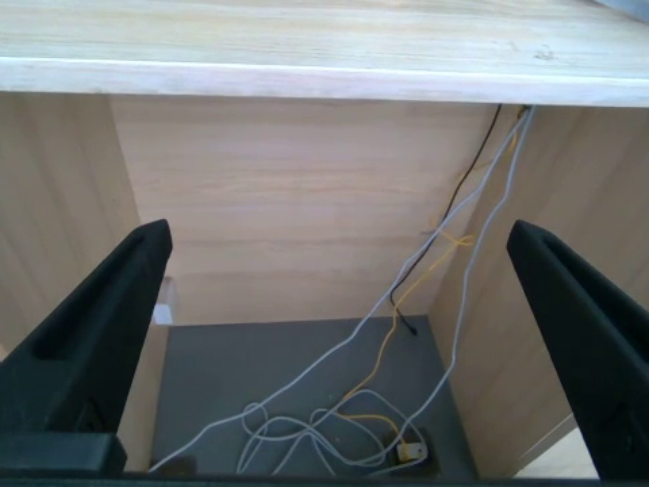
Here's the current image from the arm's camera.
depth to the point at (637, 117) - 60.3 centimeters
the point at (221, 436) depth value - 100.5 centimeters
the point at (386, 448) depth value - 102.9 centimeters
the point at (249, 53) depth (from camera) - 25.9 centimeters
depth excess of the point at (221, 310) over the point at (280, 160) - 31.2 centimeters
